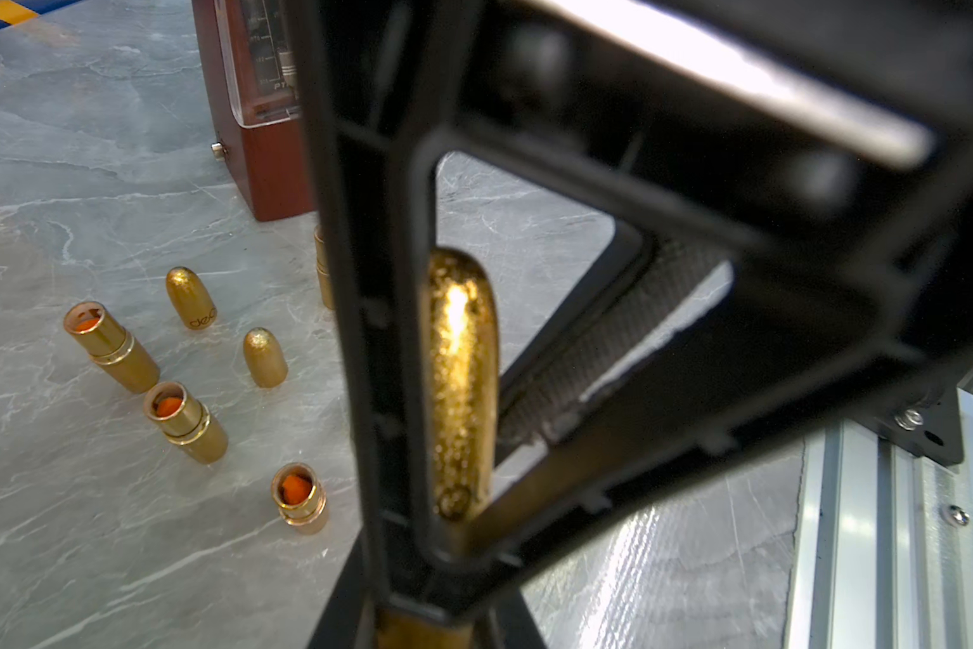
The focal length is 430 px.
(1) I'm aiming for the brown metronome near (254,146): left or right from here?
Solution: left
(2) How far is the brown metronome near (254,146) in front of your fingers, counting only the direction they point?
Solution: 0.213 m
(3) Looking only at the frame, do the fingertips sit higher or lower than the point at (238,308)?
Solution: lower
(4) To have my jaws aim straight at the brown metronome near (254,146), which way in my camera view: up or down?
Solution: up
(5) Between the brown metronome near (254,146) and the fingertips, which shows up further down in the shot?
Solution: the fingertips
